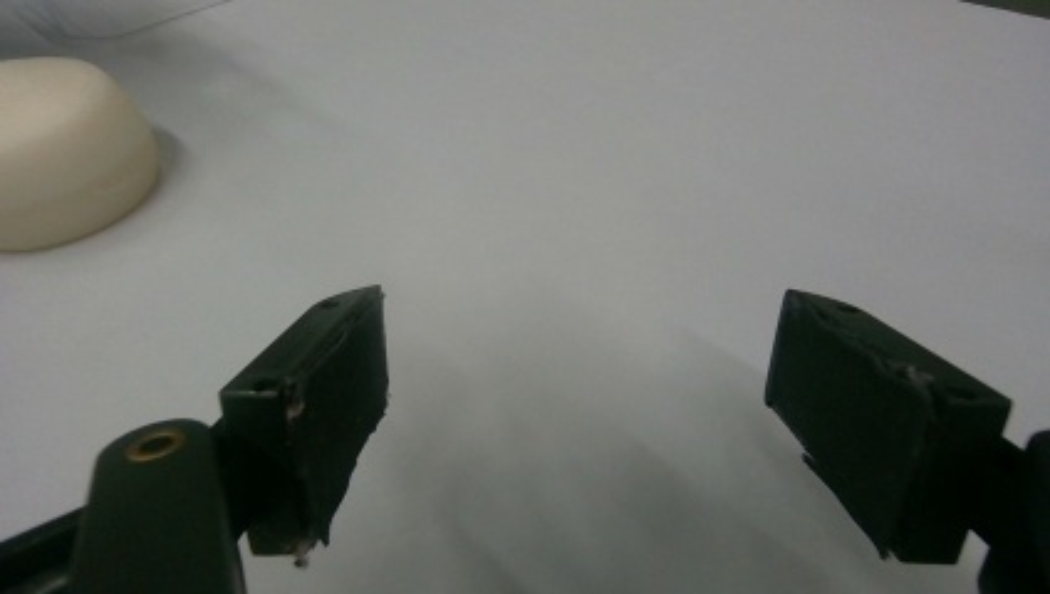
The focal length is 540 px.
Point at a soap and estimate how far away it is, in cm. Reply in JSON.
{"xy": [63, 149], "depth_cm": 16.1}
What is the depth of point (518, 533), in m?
0.12
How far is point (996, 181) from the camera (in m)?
0.21
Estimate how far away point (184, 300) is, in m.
0.17
